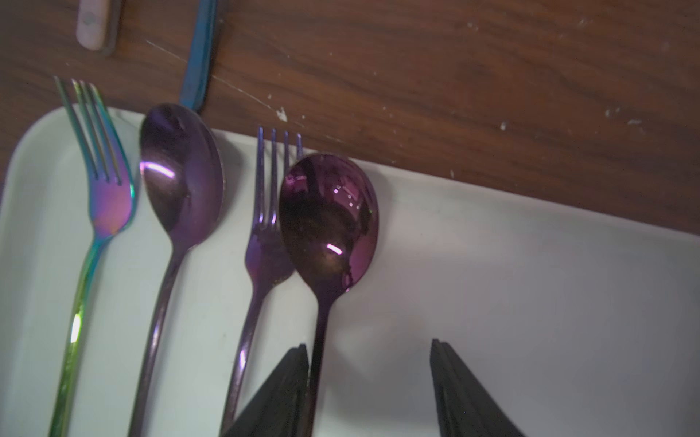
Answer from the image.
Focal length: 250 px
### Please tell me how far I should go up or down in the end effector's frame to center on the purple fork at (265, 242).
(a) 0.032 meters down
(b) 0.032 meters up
b

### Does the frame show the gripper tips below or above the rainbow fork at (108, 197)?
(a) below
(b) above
a

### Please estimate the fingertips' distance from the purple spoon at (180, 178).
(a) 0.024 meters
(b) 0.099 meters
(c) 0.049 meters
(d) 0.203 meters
b

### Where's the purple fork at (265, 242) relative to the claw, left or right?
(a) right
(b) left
b

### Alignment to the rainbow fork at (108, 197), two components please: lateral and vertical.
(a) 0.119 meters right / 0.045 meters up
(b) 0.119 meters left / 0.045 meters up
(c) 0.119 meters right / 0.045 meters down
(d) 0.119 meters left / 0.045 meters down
b

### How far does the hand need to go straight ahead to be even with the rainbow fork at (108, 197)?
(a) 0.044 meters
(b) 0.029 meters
a

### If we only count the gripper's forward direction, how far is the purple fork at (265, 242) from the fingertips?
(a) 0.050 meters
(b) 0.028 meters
b

